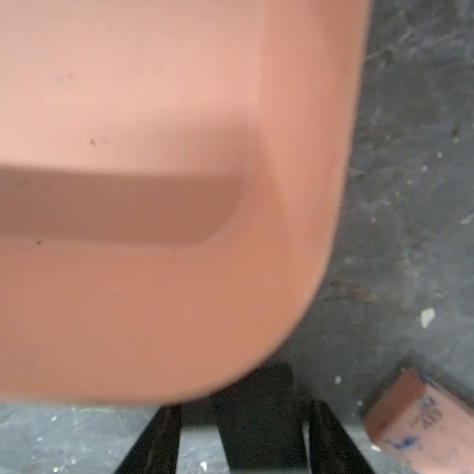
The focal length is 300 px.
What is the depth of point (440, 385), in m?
0.099
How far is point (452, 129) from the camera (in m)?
0.076
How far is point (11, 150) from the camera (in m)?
0.073
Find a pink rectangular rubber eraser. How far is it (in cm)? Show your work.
Position in the image: (422, 426)
Endpoints: (419, 472), (466, 405)
Apparent size = √((466 - 419)² + (472 - 405)²) = 82 px
Actual size ≈ 2.7 cm
Depth = focal length · actual size / apparent size = 300 · 2.7 / 82 = 9.9 cm
